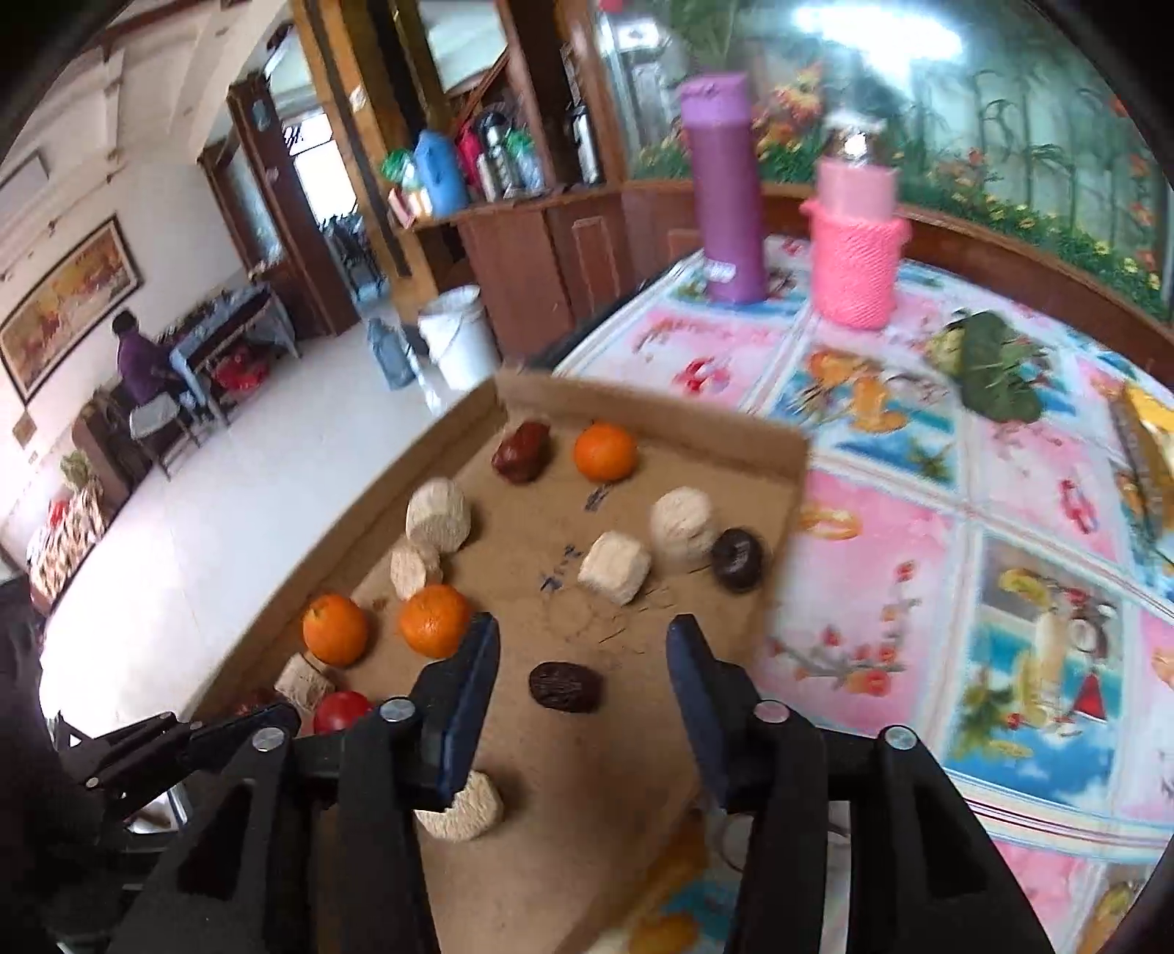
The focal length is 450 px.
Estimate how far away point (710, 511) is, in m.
0.180
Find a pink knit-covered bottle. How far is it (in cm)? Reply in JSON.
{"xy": [859, 243], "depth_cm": 25.3}
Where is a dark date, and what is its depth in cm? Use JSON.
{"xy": [567, 687], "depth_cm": 15.6}
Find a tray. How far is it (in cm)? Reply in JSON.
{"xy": [646, 793], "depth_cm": 13.8}
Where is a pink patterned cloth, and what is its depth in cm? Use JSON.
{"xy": [918, 588], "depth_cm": 16.3}
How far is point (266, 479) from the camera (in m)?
1.854
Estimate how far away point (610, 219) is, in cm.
120.0
